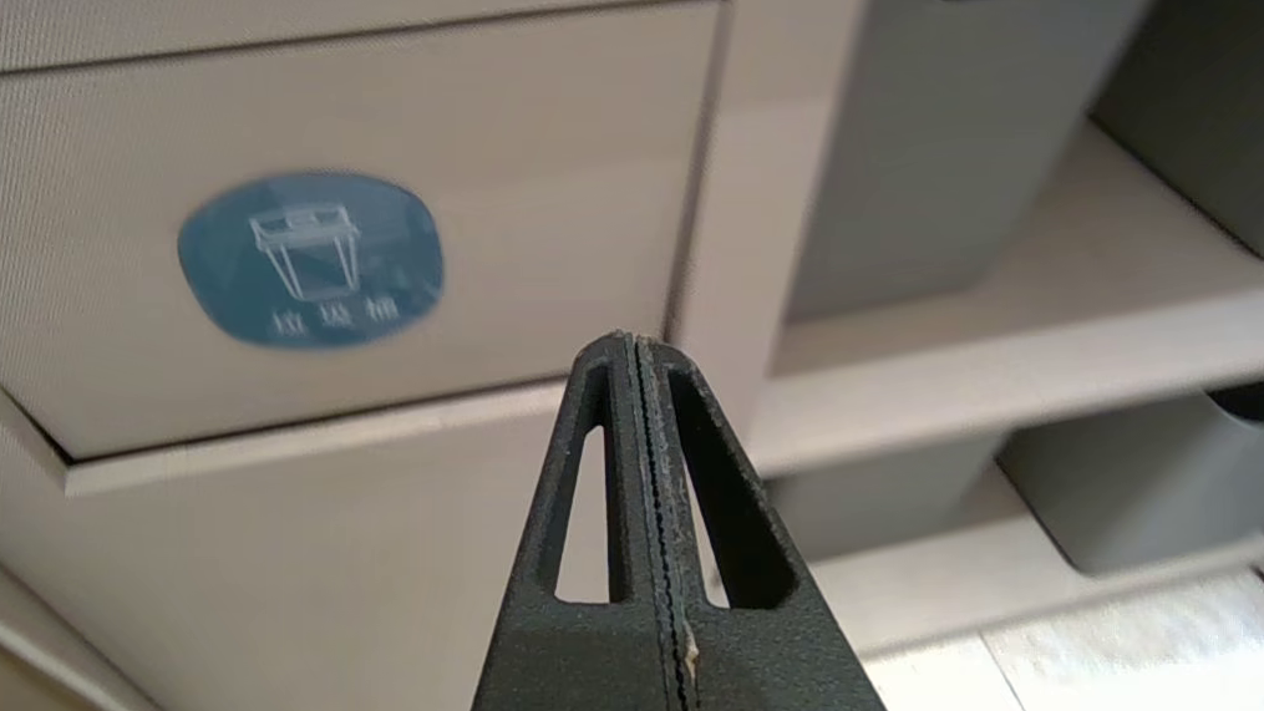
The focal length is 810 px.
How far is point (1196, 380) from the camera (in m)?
0.560
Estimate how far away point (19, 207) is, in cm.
27.7
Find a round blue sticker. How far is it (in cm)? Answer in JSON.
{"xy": [309, 250], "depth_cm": 31.9}
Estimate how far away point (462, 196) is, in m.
0.315
